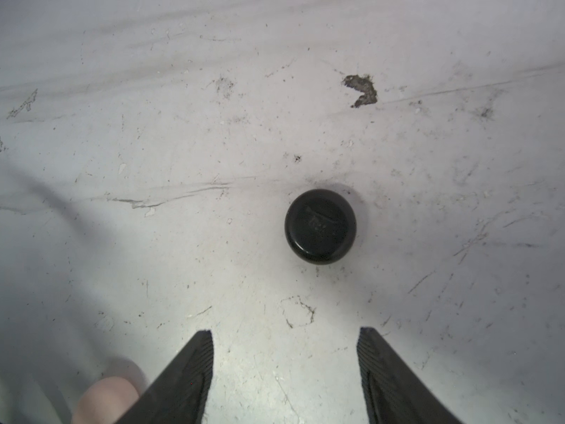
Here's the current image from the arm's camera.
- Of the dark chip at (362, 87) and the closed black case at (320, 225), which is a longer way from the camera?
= dark chip
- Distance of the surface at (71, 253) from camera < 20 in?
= yes
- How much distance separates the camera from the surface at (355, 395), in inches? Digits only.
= 6.2
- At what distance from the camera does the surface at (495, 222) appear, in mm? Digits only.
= 156
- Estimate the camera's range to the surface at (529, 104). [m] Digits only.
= 0.162
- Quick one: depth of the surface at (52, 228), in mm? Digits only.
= 232
